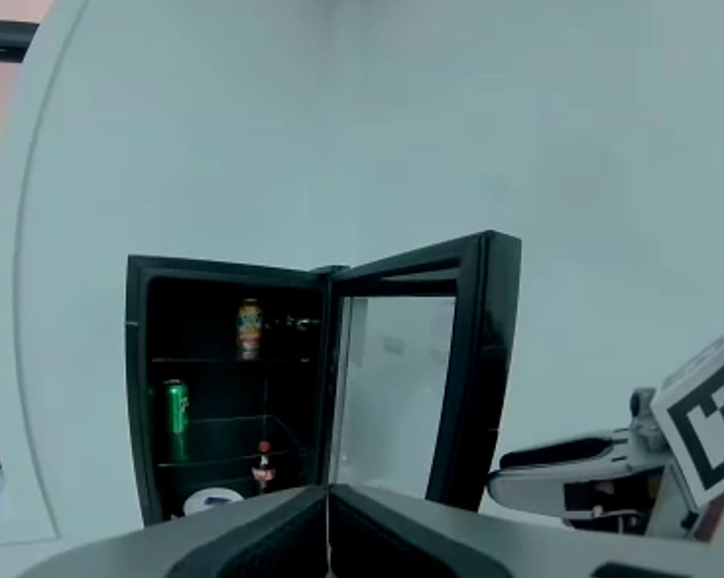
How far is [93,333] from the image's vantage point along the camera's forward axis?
0.55 m

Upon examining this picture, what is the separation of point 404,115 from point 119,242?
935 mm

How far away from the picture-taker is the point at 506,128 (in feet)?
2.42

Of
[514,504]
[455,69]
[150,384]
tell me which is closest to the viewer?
[514,504]

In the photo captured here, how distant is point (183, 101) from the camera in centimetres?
71.2

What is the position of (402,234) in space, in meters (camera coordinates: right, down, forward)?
(0.125, -0.168, 0.930)

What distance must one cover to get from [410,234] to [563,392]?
1.934 feet

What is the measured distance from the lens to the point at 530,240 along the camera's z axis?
0.69 metres

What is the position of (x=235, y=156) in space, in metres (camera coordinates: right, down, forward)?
(-0.370, -0.413, 0.827)

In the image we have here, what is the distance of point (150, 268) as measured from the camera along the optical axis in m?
0.39

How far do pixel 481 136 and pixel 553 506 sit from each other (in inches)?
34.04

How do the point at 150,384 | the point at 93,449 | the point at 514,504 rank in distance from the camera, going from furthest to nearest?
the point at 93,449, the point at 150,384, the point at 514,504

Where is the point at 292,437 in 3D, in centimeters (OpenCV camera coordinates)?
(-16.0, 35.1, 63.1)

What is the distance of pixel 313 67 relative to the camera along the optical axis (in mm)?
1029

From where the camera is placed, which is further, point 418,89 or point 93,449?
point 418,89

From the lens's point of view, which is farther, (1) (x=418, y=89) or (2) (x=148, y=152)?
(1) (x=418, y=89)

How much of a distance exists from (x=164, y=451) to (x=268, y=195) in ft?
2.54

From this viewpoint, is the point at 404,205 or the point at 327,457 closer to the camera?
the point at 327,457

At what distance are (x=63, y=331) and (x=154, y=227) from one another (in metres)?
0.35

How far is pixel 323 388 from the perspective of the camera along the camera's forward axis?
544 millimetres

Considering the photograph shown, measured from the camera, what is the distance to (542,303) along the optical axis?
66.2cm

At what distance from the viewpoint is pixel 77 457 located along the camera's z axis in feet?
1.59

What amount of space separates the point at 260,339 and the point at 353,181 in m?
0.69
